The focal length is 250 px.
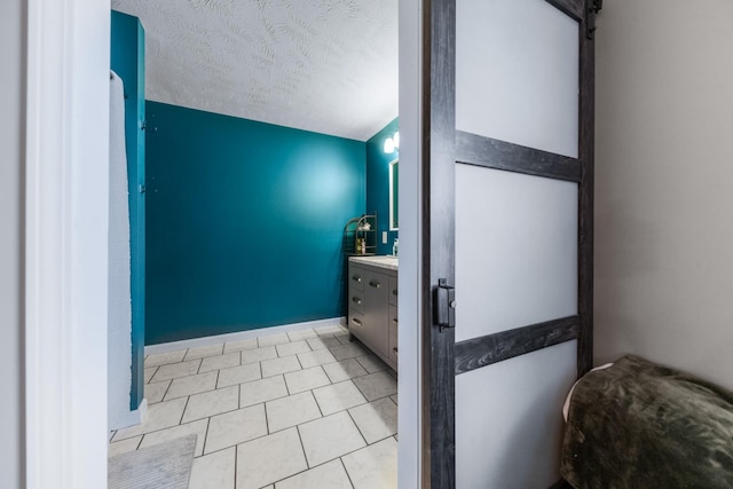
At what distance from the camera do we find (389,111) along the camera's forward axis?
273 centimetres

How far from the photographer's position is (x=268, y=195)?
117 inches

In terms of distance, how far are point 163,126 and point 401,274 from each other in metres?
3.03

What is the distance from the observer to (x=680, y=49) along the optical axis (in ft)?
3.02

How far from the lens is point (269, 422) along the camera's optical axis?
1.58 meters

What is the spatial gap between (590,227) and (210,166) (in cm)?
321

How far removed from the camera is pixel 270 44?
1.78 meters

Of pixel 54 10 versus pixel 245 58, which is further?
pixel 245 58

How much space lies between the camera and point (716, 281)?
0.86 metres

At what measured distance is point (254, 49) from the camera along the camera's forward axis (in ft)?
5.99

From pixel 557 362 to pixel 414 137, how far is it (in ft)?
3.49

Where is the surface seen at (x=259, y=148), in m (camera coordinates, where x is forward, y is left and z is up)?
(2.92, 1.24, 1.11)

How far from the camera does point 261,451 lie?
136 cm

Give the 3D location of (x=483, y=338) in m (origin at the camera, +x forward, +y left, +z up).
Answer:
(0.84, -0.39, -0.31)

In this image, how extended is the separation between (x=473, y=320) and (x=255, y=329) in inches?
109

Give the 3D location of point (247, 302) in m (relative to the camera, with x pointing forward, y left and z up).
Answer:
(2.91, 1.37, -0.67)

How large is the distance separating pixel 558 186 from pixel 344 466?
165cm

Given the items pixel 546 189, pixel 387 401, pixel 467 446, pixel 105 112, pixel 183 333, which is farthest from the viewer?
pixel 183 333

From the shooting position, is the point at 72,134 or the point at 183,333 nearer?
the point at 72,134

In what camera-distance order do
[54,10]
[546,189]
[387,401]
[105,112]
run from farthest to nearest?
[387,401]
[546,189]
[105,112]
[54,10]

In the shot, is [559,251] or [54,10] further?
[559,251]

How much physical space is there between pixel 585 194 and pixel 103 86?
5.20 ft

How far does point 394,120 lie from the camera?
2.87m
